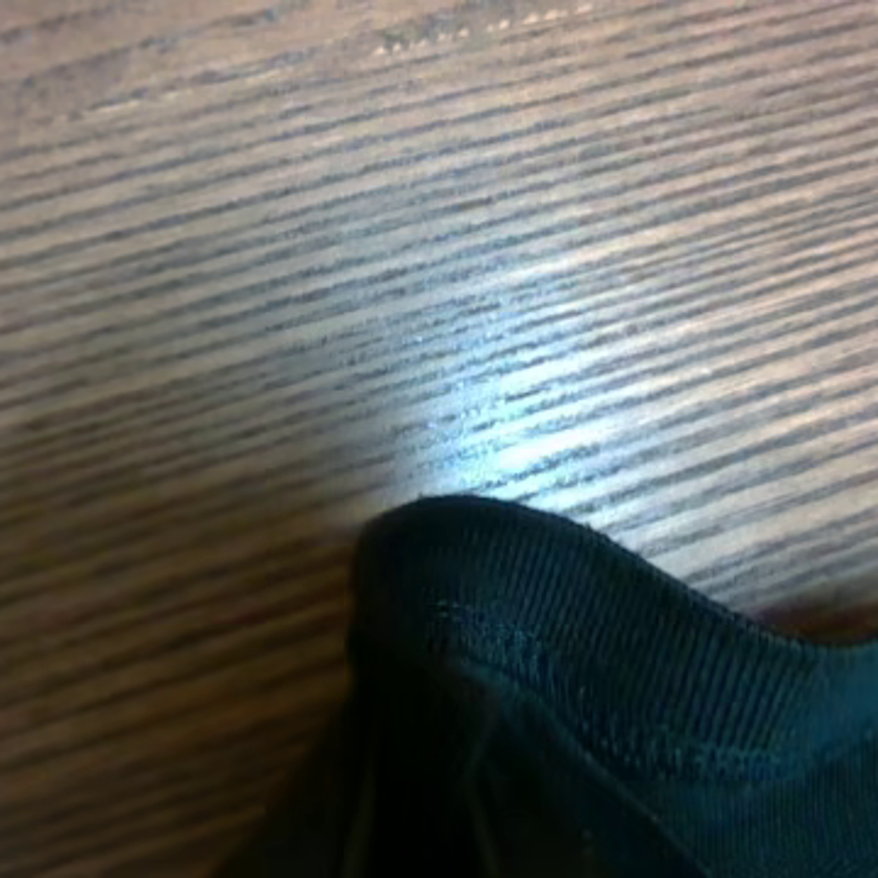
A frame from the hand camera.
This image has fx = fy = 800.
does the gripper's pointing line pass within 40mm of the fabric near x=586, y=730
yep

